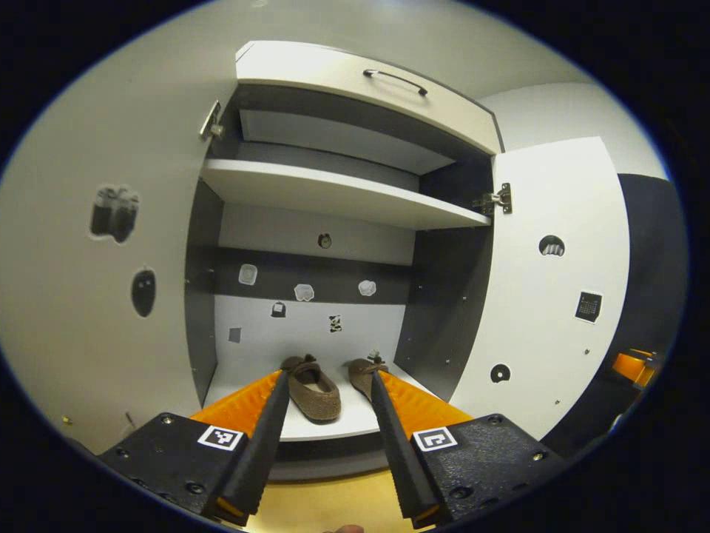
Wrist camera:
Please tell me whether the shoe cabinet at x=347, y=200 or the spot at x=328, y=215 is farther from the camera. -> Comparing how far the shoe cabinet at x=347, y=200 and the spot at x=328, y=215 are from the camera, the farther is the spot at x=328, y=215.
Is the bottom shelf at x=333, y=426 more remote from the camera than the spot at x=330, y=309? Reply YES or NO. -> NO.
Where along the depth axis is the spot at x=181, y=407, counting from the camera? [cm] No need to be exact. -> The camera is separated from the spot at x=181, y=407 by 15 cm.
Along the camera's optical axis, how much farther is the spot at x=416, y=210 than the spot at x=141, y=254? [cm] No need to be exact. -> The depth of the spot at x=416, y=210 exceeds that of the spot at x=141, y=254 by 28 cm.
Camera distance of the spot at x=413, y=168? [cm] No need to be exact. -> The z-distance from the camera to the spot at x=413, y=168 is 55 cm.
